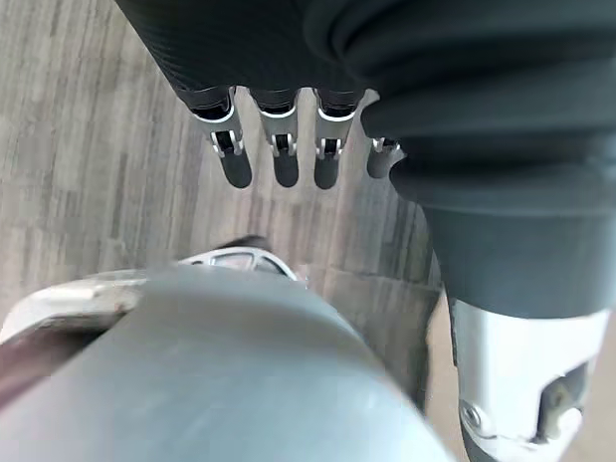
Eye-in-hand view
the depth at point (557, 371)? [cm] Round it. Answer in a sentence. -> Point (557, 371) lies at roughly 6 cm from the camera.
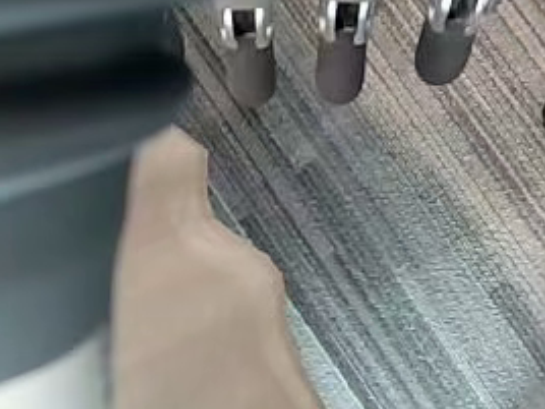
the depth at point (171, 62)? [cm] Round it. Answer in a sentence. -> Point (171, 62) lies at roughly 7 cm from the camera.
